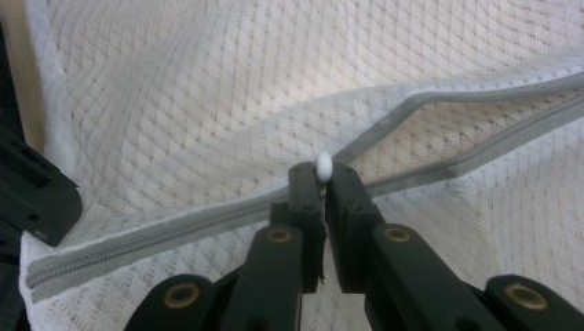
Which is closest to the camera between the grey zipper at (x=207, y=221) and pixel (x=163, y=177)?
It looks like the grey zipper at (x=207, y=221) is nearer.
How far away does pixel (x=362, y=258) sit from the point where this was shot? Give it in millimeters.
73 mm from the camera.
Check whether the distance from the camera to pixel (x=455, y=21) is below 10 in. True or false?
True
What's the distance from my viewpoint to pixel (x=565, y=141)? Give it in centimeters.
Roughly 12.3 cm from the viewpoint.
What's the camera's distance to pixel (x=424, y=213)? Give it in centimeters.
Around 12.1 cm.
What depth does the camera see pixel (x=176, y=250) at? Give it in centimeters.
Depth: 9.9 cm.
